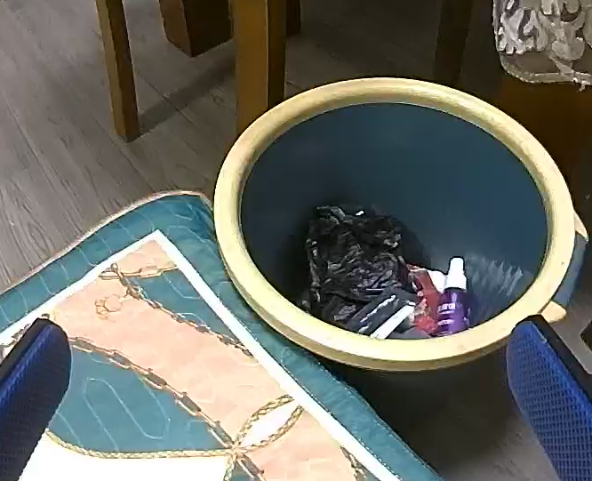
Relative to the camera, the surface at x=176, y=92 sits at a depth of thirty-five inches.
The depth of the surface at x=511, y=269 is eighteen inches.
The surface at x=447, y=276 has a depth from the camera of twenty-one inches.
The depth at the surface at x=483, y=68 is thirty-three inches.
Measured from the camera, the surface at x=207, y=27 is thirty-six inches away.
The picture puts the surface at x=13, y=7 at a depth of forty-five inches.
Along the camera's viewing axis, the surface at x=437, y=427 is twenty-one inches out.
